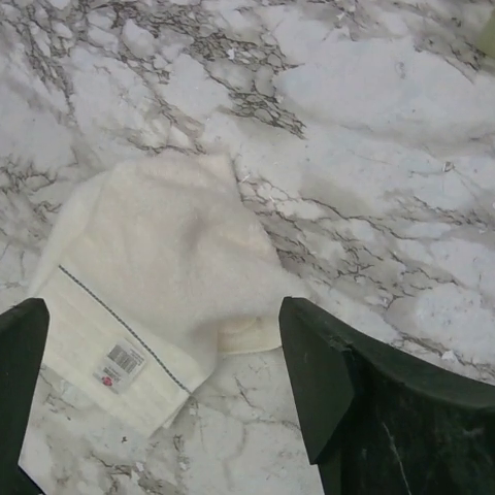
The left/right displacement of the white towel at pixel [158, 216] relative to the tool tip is 1.1 cm left.
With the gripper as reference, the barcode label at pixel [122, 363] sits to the left.
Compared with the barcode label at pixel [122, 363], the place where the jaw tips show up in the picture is higher.
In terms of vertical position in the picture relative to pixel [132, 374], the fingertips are further up.
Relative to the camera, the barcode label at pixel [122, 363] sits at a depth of 35.6 cm.
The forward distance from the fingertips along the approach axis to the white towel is 14.5 cm.
